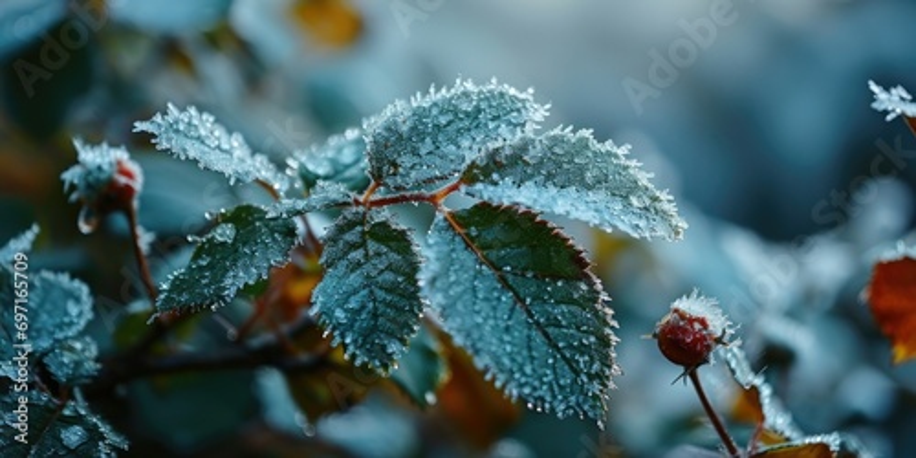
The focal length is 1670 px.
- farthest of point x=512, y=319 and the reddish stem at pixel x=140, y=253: reddish stem at pixel x=140, y=253
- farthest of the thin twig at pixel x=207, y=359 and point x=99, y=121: point x=99, y=121
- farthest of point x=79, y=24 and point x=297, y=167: point x=79, y=24
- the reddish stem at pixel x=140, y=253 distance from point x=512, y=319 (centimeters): 8.5
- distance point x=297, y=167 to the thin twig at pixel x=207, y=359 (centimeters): 4.8
